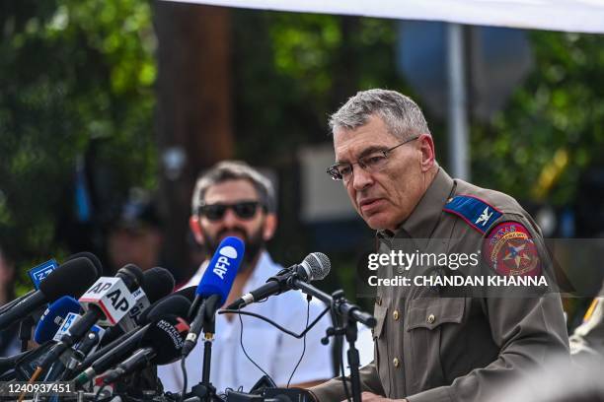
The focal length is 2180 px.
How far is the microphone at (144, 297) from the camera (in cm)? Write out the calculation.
Edge pixels: (128, 264), (128, 332)
Physical size parallel to the image plane ≈ 23.2 cm
Size in the image = 332 - 264 = 68 px
Distance = focal length · physical size / size in the image = 2180 · 23.2 / 68 = 743.8 cm
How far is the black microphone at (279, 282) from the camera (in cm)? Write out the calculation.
Edge pixels: (225, 310), (329, 258)
Physical size parallel to the image plane ≈ 35.9 cm
Size in the image = √((329 - 225)² + (310 - 258)²) = 116 px
Distance = focal length · physical size / size in the image = 2180 · 35.9 / 116 = 674.7 cm
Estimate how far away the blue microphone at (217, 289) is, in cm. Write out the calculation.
Edge pixels: (235, 236), (184, 356)
Physical size parallel to the image plane ≈ 39.6 cm
Size in the image = √((235 - 184)² + (356 - 236)²) = 130 px
Distance = focal length · physical size / size in the image = 2180 · 39.6 / 130 = 664.1 cm
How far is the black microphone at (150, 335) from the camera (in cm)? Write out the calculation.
Edge pixels: (80, 385), (181, 295)
Physical size parallel to the image plane ≈ 41.1 cm
Size in the image = √((181 - 80)² + (385 - 295)²) = 135 px
Distance = focal length · physical size / size in the image = 2180 · 41.1 / 135 = 663.7 cm
